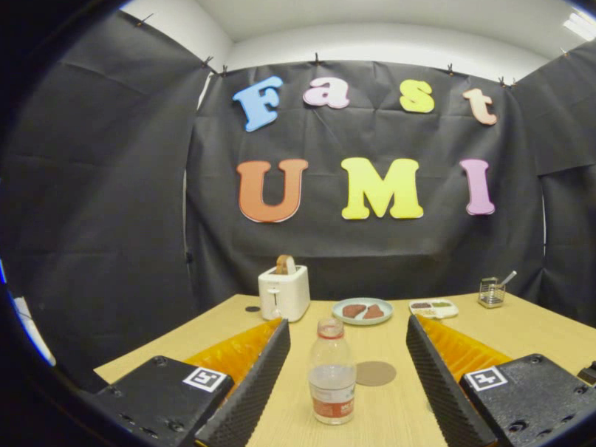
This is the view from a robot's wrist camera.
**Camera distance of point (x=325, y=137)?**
1.025 metres

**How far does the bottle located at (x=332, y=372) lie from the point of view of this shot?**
0.212 metres

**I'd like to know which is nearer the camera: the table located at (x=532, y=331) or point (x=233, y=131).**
the table located at (x=532, y=331)

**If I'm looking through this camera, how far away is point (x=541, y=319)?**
0.355 metres

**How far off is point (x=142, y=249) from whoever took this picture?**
0.839 metres

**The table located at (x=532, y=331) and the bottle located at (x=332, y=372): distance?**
0.564 metres

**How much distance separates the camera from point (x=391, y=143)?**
0.972 metres

